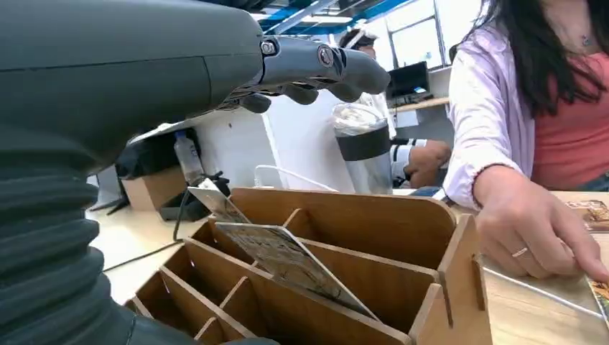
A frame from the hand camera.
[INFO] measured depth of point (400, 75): 296.1 centimeters
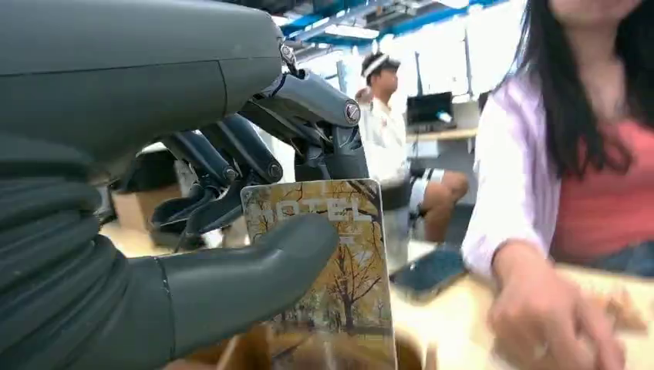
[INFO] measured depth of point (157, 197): 98.3 centimeters
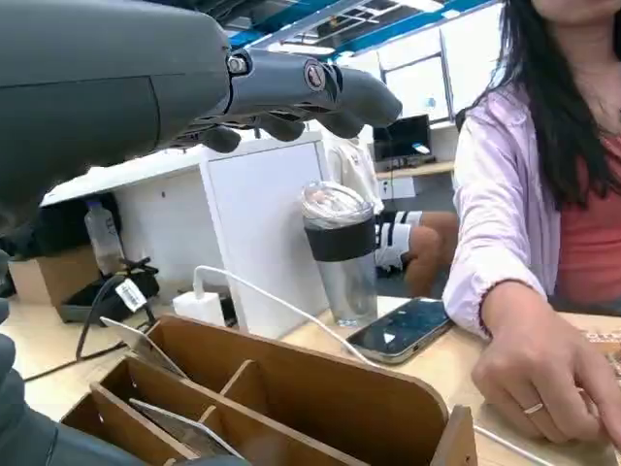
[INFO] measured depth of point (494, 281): 39.8 centimeters
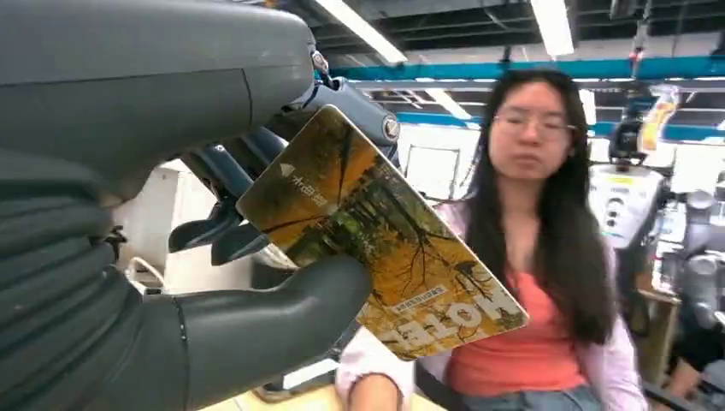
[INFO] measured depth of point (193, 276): 47.7 centimeters
